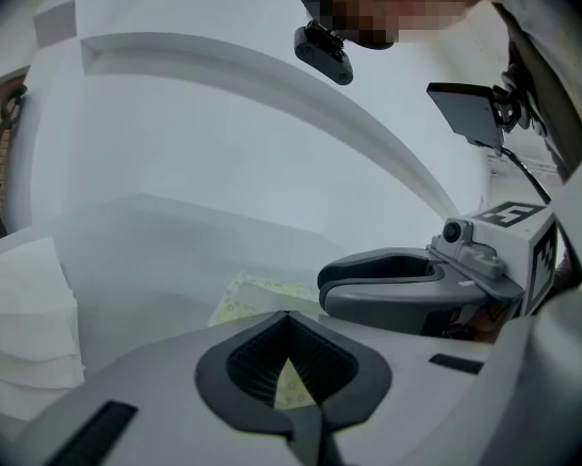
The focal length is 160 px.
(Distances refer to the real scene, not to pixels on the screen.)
[request] Now find how far the spot at (x=405, y=175) is from the spot at (x=392, y=141).
[reply] 18.3 inches
[request] Now find how far the spot at (x=369, y=121) is from the spot at (x=273, y=135).
[reply] 23.9 inches
[request] Now find how far the spot at (x=205, y=217) is from the spot at (x=381, y=174).
[reply] 49.6 inches
[request] The spot at (x=273, y=135) is how far from the camera?
[reply] 31.4 inches
[request] I want to know how far the spot at (x=369, y=121) is from the camera.
[reply] 32.6 inches
[request] Check if the spot at (x=381, y=174) is closer to camera than the spot at (x=205, y=217). Reply YES or NO.
[reply] NO
